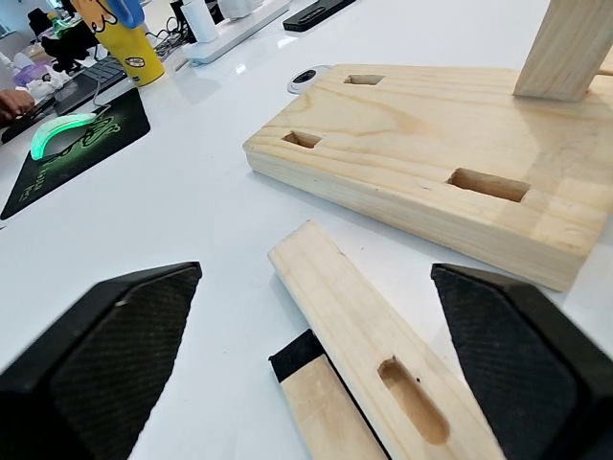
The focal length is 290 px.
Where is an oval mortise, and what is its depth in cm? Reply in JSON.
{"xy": [414, 402], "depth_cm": 11.0}
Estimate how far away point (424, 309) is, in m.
0.144
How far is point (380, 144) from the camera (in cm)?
19.1
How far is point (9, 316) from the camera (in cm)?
24.8
